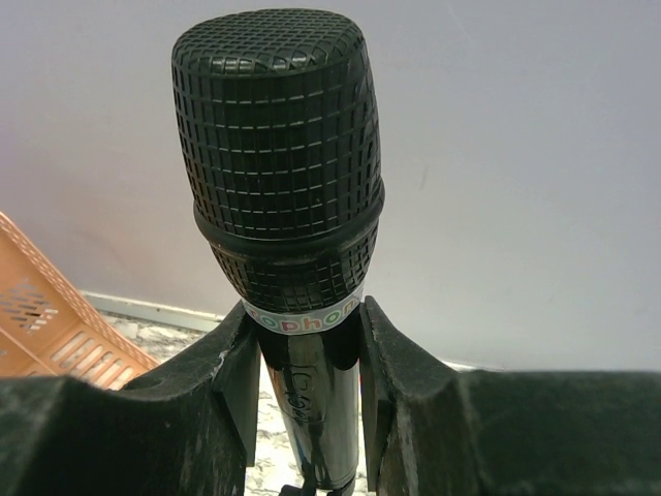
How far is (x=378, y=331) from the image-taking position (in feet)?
0.337

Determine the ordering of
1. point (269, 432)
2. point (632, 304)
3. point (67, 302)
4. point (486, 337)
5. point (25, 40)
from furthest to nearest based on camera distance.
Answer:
point (67, 302) → point (486, 337) → point (632, 304) → point (25, 40) → point (269, 432)

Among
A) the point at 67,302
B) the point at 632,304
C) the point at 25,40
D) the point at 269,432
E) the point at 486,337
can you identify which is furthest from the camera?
the point at 67,302

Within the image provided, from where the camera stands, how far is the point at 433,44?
287 mm

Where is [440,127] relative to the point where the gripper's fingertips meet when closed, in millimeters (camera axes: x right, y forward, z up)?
(94, 183, 121)

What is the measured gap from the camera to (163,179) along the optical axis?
46.0 cm

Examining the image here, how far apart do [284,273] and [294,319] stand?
1.7 centimetres

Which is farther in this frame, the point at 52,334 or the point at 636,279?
the point at 52,334

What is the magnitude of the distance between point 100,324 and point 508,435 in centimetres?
64.7

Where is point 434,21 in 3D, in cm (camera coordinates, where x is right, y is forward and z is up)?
(6.9, 27.6, 15.8)

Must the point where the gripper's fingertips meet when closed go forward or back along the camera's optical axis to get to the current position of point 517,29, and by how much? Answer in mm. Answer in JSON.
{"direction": "forward", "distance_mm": 118}

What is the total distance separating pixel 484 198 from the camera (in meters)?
0.372

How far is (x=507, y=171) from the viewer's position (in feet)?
1.135

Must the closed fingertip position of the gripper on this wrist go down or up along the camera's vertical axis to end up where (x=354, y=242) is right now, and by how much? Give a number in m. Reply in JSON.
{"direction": "up", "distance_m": 0.021}

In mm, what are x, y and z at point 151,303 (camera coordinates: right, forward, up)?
(-314, 693, -90)

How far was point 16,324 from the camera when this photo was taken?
555 mm

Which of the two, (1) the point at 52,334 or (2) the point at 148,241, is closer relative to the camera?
(2) the point at 148,241

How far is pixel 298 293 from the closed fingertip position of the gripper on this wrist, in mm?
54

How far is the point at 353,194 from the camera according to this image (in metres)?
0.086

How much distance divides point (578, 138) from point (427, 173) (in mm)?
121

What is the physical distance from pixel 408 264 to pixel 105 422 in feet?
1.454

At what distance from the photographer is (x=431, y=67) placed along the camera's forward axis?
29.9 cm

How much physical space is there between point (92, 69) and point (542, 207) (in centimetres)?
43.5

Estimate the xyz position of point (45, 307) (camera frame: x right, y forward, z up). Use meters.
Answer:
(-0.425, 0.590, -0.083)

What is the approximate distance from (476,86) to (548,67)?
0.159 ft

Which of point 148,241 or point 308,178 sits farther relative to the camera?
point 148,241

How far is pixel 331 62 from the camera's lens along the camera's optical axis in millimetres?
70
